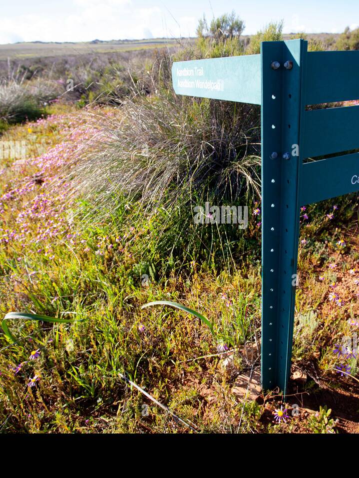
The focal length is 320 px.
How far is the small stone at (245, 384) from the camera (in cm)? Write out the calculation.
Opposite edges: (255, 368), (255, 400)
True size ≈ 19.0 cm
Size in pixels = 400 - 368 = 32 px
Depth = focal length × true size / size in pixels = 320 × 19.0 / 32 = 190.0 cm
